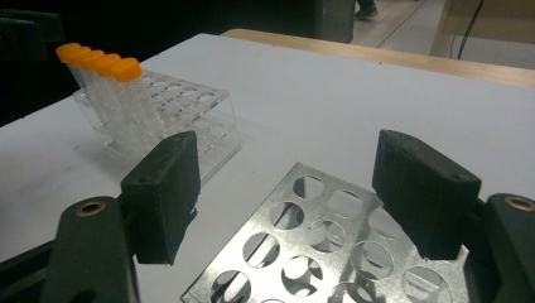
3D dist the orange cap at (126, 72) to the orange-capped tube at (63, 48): 105 millimeters
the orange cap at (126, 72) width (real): 21 millimeters
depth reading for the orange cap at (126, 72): 206 millimeters
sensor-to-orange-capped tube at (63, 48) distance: 255 millimeters
